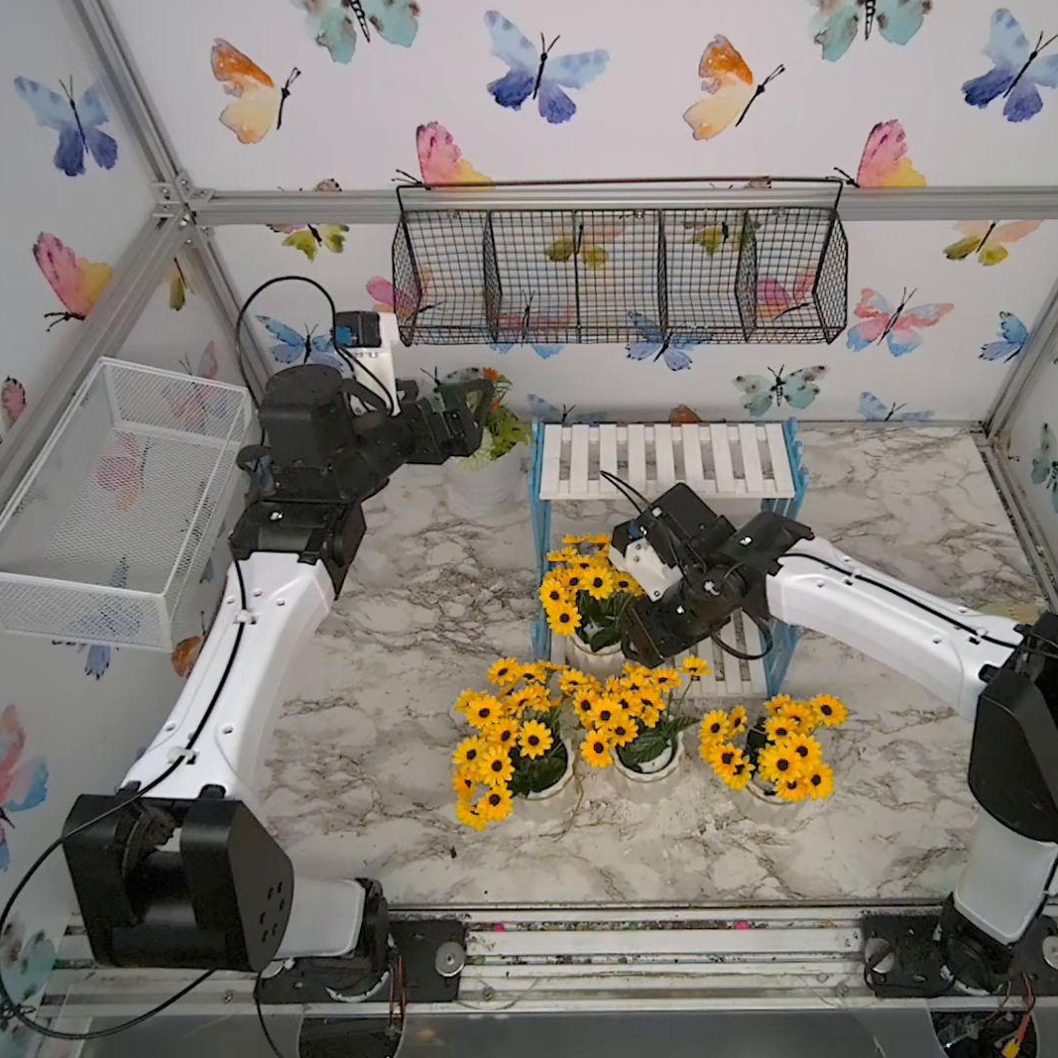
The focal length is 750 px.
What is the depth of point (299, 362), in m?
1.174
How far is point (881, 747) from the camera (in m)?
0.895
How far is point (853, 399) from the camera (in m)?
1.240
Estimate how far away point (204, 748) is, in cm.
43.4
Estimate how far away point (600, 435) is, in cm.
84.3
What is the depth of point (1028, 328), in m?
1.125
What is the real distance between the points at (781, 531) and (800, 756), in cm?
24.0
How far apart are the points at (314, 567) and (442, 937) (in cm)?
46.0
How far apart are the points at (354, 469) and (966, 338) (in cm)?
95.0
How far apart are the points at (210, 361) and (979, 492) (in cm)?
116.0
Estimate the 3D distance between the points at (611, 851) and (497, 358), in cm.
72.3
